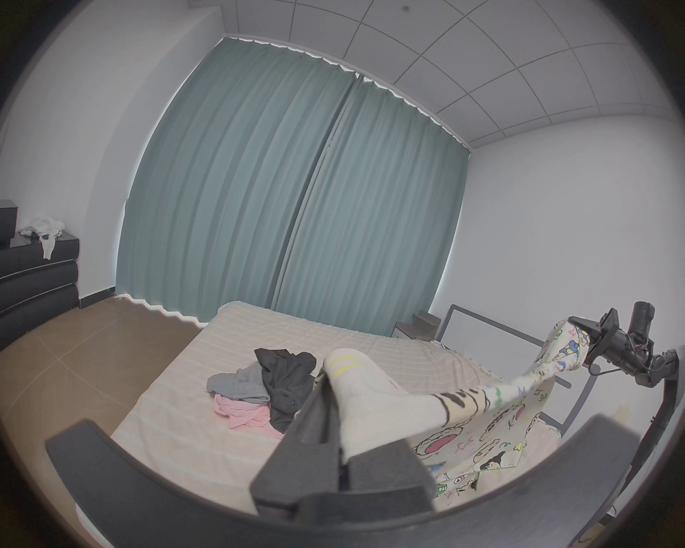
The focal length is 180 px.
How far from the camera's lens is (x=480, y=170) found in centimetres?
172.4

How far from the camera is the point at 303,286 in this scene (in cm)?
160.1

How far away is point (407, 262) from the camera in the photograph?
186.6 centimetres

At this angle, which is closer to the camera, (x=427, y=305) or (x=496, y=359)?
(x=496, y=359)

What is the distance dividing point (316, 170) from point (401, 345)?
5.364 feet

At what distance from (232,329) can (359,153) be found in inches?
68.14

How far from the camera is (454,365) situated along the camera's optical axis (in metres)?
1.097

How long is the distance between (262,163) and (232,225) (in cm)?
57.5

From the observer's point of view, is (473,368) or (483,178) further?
(483,178)

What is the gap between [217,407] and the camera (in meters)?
0.385

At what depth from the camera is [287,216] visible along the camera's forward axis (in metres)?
1.449

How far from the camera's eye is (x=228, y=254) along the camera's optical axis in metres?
1.397

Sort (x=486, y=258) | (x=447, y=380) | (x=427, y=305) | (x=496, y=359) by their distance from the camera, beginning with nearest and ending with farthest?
1. (x=447, y=380)
2. (x=496, y=359)
3. (x=486, y=258)
4. (x=427, y=305)

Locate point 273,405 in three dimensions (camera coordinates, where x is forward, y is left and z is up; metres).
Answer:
(0.443, 0.197, -0.380)

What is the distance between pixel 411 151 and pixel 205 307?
2.538 m

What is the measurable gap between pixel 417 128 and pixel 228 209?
2.113 meters

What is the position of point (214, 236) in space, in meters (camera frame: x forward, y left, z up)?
(1.328, 1.062, 0.313)

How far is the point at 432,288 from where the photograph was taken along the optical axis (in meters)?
2.036

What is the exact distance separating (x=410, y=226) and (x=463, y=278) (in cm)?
79.4

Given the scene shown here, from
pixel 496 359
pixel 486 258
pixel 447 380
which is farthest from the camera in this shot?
pixel 486 258

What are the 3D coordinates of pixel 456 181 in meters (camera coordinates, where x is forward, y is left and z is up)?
(1.887, -1.400, 1.140)

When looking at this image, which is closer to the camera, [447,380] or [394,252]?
[447,380]

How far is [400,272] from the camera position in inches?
73.33
